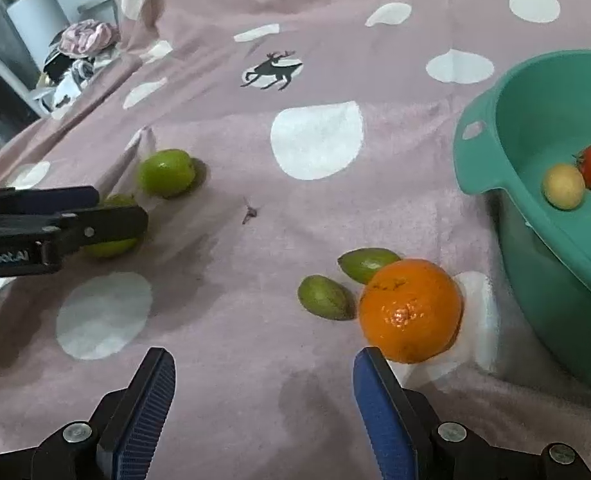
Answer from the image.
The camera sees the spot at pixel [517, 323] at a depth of 0.142 m.
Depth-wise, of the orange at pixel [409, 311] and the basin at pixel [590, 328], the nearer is the basin.
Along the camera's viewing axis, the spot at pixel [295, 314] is 0.198 m out.
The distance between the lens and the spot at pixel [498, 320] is 0.134 m.
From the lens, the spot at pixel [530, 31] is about 0.349 m away.
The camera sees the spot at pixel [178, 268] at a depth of 0.244 m.
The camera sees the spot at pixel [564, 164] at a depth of 0.189 m.
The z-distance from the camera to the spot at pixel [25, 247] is 0.137 m.
